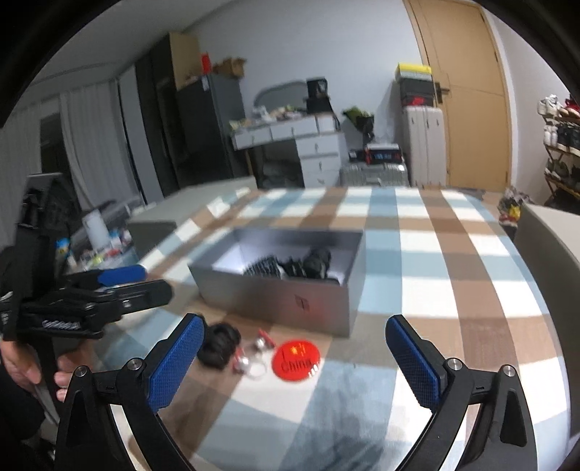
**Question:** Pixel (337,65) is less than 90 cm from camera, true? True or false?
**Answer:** false

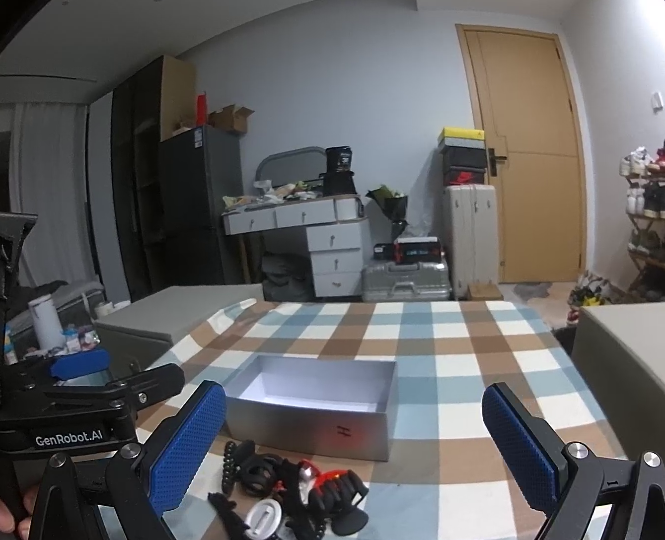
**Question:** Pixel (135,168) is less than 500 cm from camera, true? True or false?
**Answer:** true

